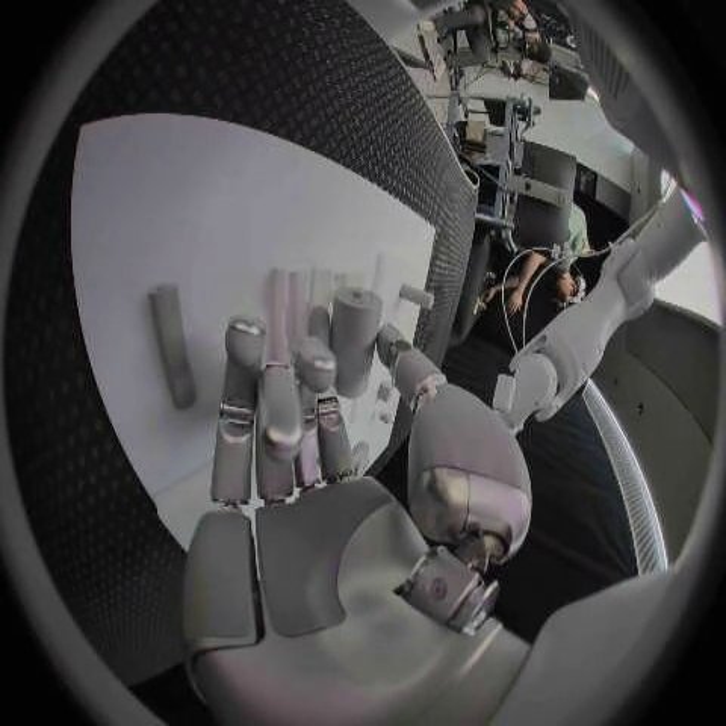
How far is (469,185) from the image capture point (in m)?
0.378

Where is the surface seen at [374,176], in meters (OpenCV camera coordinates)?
(0.016, -0.138, 0.158)

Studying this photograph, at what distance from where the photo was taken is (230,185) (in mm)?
79

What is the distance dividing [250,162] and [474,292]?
4.924 ft

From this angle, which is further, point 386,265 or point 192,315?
point 386,265

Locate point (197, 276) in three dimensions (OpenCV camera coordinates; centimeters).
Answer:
(-8.4, -3.6, 8.3)

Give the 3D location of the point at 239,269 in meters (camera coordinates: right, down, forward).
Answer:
(-0.068, -0.043, 0.101)

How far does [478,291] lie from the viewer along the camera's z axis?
50.27 inches

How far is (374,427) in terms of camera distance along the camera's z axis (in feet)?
1.147

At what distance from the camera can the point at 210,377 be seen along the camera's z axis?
0.106m

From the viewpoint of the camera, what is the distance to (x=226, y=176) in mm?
75

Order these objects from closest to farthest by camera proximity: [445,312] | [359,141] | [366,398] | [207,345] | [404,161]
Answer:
[207,345], [359,141], [404,161], [366,398], [445,312]

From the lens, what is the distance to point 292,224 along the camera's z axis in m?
0.117

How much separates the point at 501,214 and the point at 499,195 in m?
0.086

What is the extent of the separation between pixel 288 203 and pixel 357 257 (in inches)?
3.14

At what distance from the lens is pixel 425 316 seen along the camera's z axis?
0.385m

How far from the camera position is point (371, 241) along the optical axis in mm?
182

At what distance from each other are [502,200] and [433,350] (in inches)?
37.17

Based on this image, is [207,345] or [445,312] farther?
[445,312]

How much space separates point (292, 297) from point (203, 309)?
61 mm

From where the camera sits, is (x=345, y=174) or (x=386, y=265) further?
(x=386, y=265)

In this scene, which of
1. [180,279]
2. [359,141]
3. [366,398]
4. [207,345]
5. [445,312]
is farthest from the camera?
[445,312]

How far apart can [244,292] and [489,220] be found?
1230 mm
